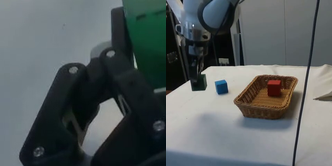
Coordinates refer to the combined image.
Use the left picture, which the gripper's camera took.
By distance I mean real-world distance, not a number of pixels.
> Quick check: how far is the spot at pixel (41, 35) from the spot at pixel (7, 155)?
Looks like 125 mm.
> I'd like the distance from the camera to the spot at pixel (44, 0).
I'd estimate 373 mm.
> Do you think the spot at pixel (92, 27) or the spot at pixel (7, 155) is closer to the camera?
Pretty sure it's the spot at pixel (92, 27).
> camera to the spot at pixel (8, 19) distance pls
I'd say 381 mm.
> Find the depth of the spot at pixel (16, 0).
374 mm.
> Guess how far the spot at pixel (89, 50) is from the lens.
Roughly 392 mm.
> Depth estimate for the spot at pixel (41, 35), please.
Roughly 388 mm from the viewpoint.
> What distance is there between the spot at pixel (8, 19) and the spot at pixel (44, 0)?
It's about 34 mm.
